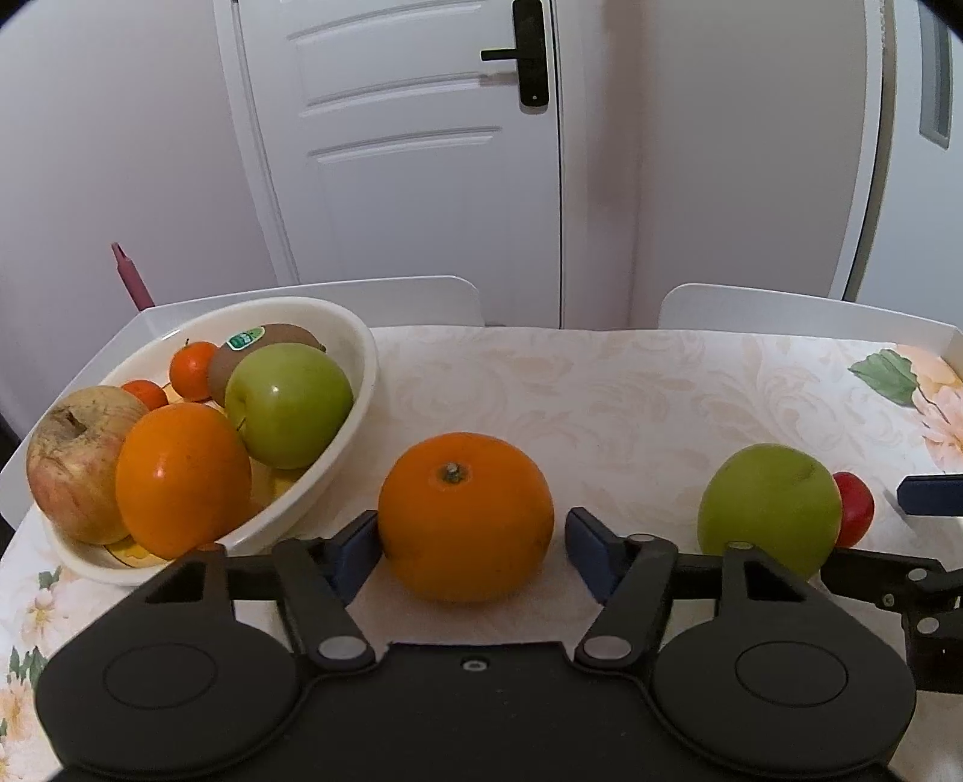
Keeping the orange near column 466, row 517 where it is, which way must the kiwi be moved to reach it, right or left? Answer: right
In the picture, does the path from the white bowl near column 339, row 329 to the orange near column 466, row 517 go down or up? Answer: down
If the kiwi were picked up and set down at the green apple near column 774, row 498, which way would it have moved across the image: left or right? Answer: right
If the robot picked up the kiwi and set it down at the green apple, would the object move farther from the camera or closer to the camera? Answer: closer
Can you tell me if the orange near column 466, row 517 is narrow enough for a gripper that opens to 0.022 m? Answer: no
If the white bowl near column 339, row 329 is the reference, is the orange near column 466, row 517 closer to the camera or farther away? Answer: closer
